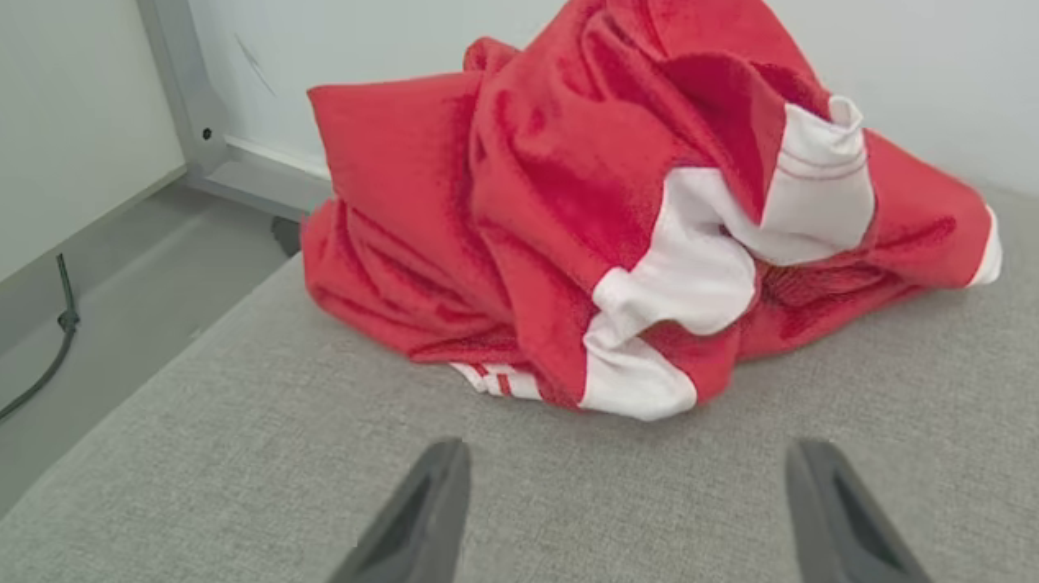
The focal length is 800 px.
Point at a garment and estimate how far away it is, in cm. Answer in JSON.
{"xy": [635, 176], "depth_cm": 23.3}
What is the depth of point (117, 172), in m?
0.747
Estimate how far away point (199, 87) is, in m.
0.774
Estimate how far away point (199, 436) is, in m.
0.272
